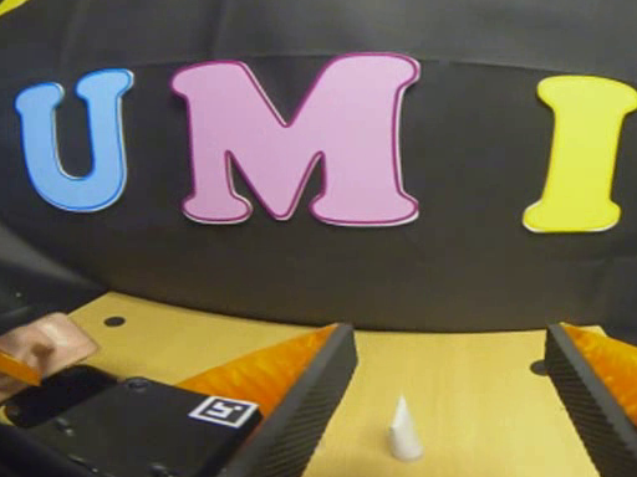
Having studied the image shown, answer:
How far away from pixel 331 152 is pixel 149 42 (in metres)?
0.370

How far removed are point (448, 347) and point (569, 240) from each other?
0.300 metres

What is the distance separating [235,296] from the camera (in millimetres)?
714

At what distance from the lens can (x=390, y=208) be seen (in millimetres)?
574

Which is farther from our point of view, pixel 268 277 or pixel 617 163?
pixel 268 277

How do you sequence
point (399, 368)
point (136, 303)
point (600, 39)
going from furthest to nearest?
1. point (136, 303)
2. point (399, 368)
3. point (600, 39)

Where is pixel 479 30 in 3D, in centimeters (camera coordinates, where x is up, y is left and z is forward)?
(33.2, -20.8, 44.6)

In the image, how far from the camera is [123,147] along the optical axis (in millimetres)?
595

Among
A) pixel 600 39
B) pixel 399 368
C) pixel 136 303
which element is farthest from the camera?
pixel 136 303

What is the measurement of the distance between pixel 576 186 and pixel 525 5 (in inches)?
13.19

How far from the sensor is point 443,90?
48.9cm

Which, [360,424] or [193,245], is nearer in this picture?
[360,424]

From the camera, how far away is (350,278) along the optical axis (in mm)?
652

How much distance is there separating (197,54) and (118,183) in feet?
0.901

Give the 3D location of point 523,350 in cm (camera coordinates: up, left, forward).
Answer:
(-24.0, -34.2, 60.8)

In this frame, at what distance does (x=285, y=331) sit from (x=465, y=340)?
34.3 cm

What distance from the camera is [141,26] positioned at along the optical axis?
20.29 inches

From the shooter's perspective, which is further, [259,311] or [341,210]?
[259,311]

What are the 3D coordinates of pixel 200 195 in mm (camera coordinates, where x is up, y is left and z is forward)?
(70, 192, 613)

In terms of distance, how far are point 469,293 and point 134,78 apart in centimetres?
68.8

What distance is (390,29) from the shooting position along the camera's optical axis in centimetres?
47.1

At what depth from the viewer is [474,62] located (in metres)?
0.466

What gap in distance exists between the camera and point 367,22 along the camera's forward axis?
0.473 metres
